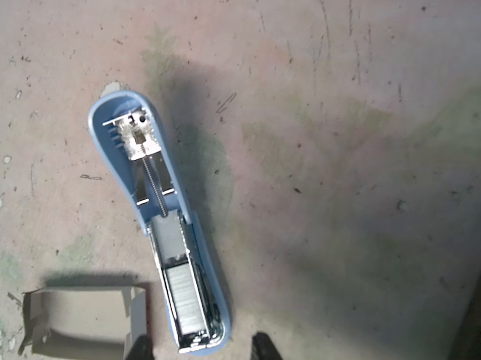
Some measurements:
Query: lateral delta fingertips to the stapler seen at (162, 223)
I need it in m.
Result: Left 0.014 m.
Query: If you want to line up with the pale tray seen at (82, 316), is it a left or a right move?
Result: Left.
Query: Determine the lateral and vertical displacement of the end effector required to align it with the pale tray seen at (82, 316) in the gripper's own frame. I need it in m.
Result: Left 0.058 m, down 0.054 m.
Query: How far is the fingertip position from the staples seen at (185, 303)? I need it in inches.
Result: Approximately 1.9 in.
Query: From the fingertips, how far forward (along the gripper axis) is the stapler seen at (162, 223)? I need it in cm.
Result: Approximately 5.8 cm.
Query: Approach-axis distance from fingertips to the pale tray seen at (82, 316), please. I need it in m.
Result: Approximately 0.057 m.
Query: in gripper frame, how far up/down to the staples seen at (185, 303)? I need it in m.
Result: Down 0.027 m.
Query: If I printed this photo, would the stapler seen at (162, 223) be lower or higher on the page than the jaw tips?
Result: Higher.
